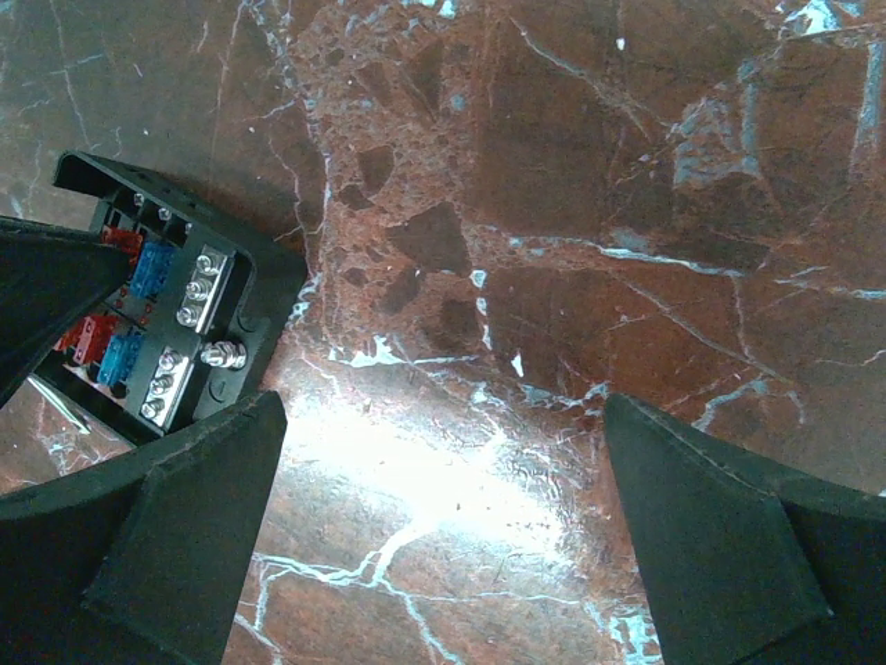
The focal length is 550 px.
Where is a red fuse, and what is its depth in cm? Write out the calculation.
Location: (97, 333)
Edges: (89, 363), (101, 316)
Size in the image = √((101 - 89)² + (363 - 316)²) = 49 px
True size ≈ 1.8 cm
Distance = focal length × true size / size in the image = 550 × 1.8 / 49 = 20.2 cm
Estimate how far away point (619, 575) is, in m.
0.18
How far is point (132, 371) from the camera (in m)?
0.20
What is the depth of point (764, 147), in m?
0.16
